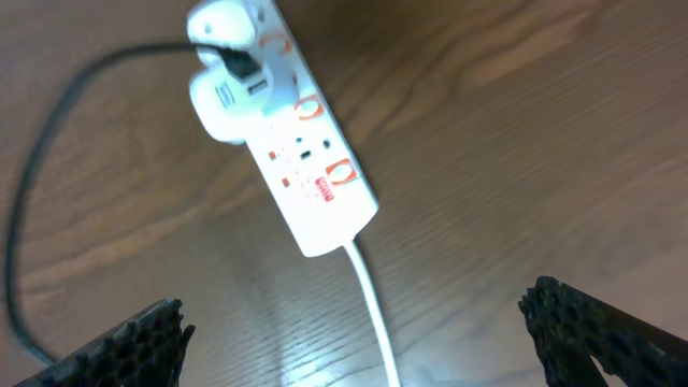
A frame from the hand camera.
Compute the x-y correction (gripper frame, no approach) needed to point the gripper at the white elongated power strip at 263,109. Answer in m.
0.051m to the left / 0.026m up
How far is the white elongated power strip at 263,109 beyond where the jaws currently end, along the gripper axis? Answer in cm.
15.7cm
